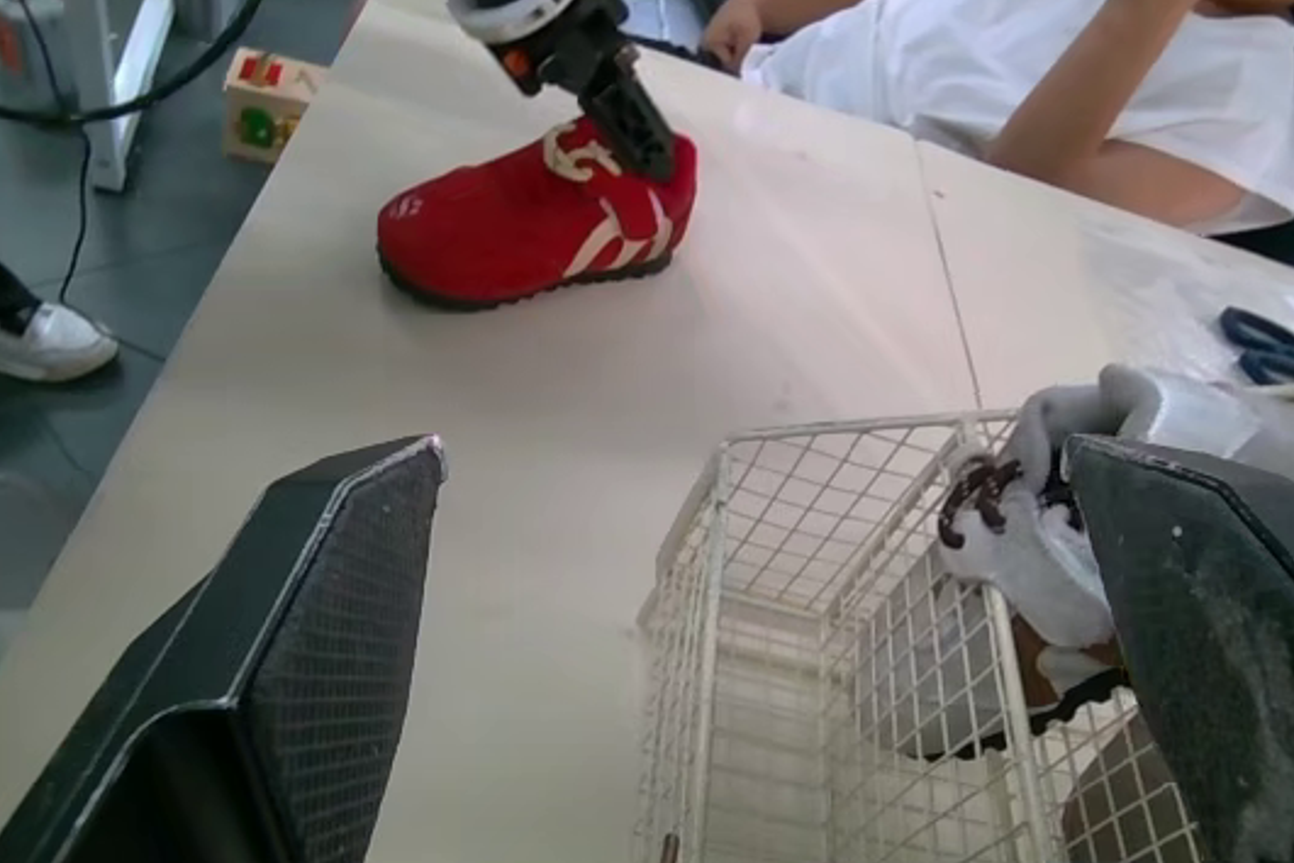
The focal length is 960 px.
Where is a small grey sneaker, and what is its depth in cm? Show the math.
Location: (42, 344)
Edges: (17, 313), (17, 376)
Span in the image = 376 - 313 = 63 px
Real span: about 8.1 cm
Depth = focal length * real span / span in the image = 960 * 8.1 / 63 = 123.4 cm
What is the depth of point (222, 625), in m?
0.064
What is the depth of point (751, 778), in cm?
32.9
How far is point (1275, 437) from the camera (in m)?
0.197
